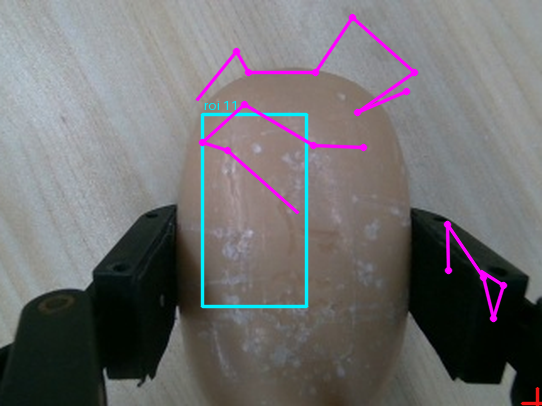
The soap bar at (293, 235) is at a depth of seven centimetres.
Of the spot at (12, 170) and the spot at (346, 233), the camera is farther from the spot at (12, 170).
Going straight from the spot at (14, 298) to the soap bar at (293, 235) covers nine centimetres.
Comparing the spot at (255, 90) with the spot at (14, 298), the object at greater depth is the spot at (14, 298).
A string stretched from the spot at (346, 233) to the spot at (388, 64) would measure six centimetres.
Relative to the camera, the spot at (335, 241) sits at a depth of seven centimetres.
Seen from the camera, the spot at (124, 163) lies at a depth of ten centimetres.
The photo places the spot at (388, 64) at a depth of eleven centimetres.
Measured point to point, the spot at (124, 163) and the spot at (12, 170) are three centimetres apart.
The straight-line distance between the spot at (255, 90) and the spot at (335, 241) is three centimetres.
